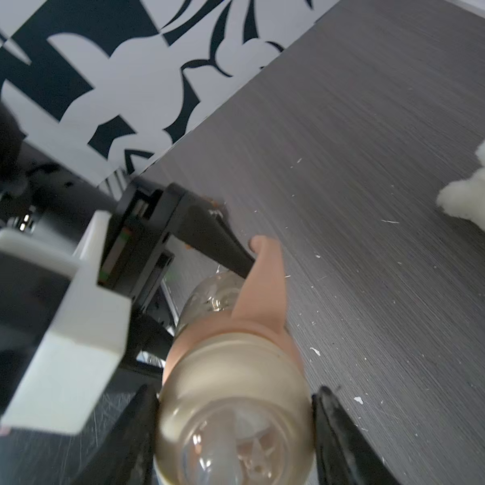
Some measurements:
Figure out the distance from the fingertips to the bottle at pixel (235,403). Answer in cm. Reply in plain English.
Straight-line range from the fingertips to the bottle at pixel (235,403): 1.0 cm.
